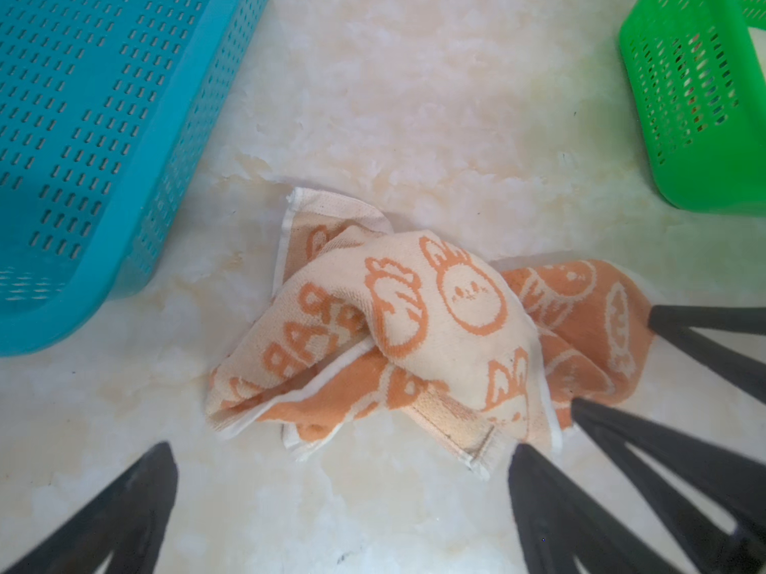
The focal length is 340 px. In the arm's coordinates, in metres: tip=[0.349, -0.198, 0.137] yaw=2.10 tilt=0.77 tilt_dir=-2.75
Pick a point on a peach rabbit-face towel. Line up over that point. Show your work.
Peach rabbit-face towel: pixel (444, 334)
Where the gripper would land: (316, 427)
Offset right in the picture ≈ 0.065 m
Offset up in the picture ≈ 0.042 m
Picture right, in the arm's axes = (cos(yaw), sin(yaw)) = (cos(2.10), sin(2.10)) = (-0.505, 0.863)
Picture up, in the arm's axes = (-sin(yaw), cos(yaw)) = (-0.863, -0.505)
Move = offset right * picture right + offset up * picture up = 0.065 * (-0.505, 0.863) + 0.042 * (-0.863, -0.505) = (-0.069, 0.035) m
New position = tip + move = (0.349, -0.198) + (-0.069, 0.035) = (0.280, -0.163) m
Length of the move = sqrt((-0.069)^2 + 0.035^2) = 0.077 m
Lined up already (within 0.02 m)? 0.077 >= 0.02, so no
